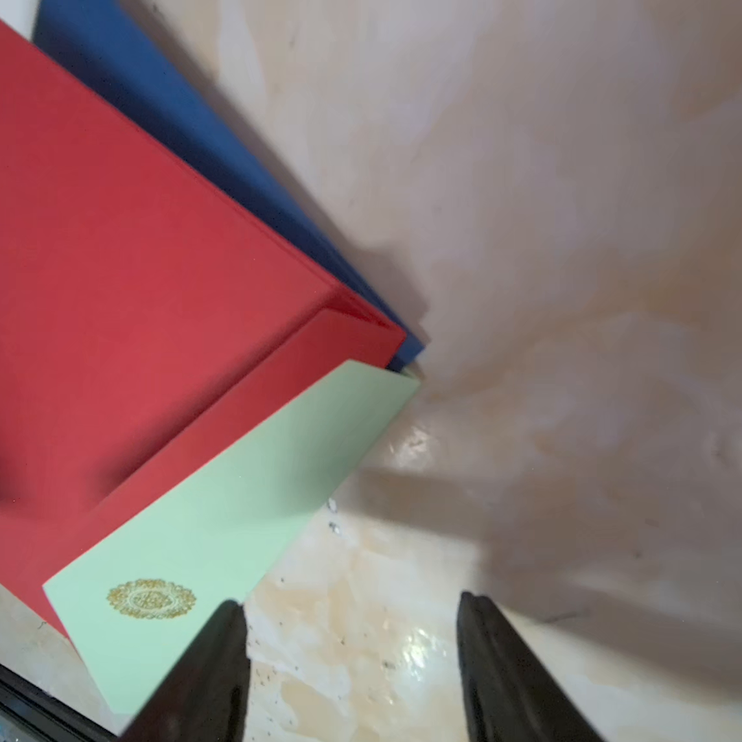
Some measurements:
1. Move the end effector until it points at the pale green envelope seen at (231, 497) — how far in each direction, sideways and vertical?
Move 34 mm left and 8 mm up to align with the pale green envelope seen at (231, 497).
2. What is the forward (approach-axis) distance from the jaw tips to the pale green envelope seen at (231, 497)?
28 mm or so.
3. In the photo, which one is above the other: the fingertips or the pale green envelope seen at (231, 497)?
In the photo, the pale green envelope seen at (231, 497) is above the fingertips.
